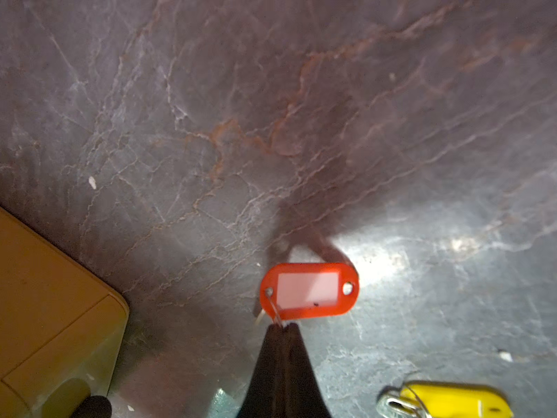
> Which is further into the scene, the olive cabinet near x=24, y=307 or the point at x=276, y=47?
The olive cabinet near x=24, y=307.
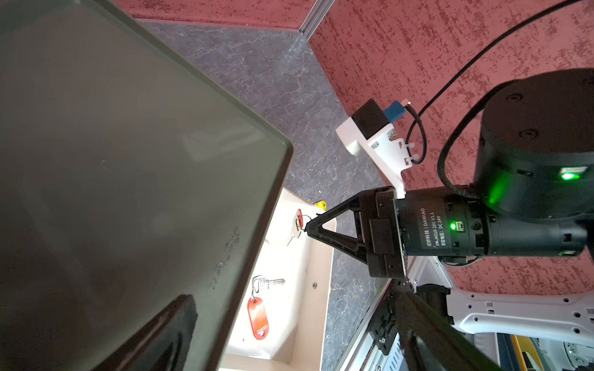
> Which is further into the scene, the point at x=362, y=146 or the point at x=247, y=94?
The point at x=247, y=94.
